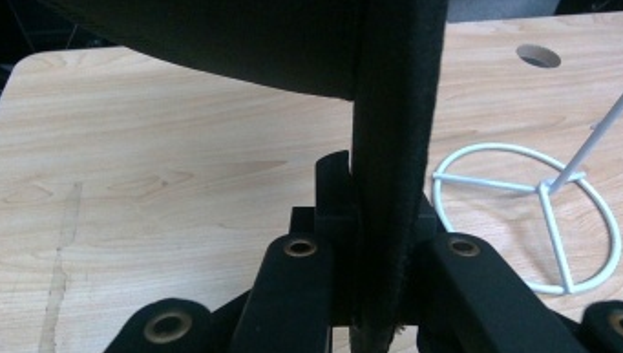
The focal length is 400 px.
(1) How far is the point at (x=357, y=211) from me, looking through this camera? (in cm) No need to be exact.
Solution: 8 cm
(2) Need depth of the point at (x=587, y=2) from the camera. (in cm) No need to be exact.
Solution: 137 cm
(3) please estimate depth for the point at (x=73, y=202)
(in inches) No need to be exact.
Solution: 11 in
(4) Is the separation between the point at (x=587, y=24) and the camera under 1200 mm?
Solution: Yep
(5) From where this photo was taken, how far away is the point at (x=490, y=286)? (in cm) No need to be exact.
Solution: 6 cm
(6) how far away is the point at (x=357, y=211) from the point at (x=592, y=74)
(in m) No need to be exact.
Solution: 0.48 m
